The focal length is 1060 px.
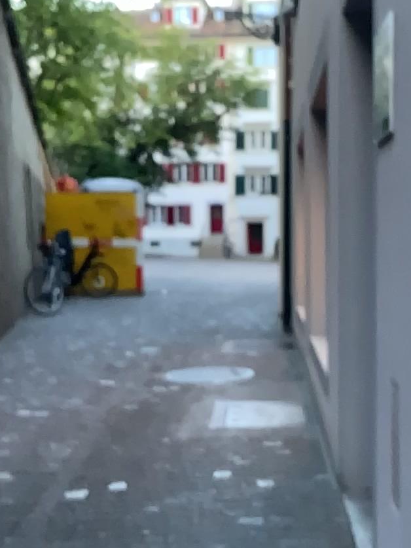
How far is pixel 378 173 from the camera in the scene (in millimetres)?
2570

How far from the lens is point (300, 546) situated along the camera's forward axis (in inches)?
152

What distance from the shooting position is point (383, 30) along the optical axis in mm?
2406

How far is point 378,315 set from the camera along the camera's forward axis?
2575 millimetres

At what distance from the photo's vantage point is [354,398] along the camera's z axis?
395cm
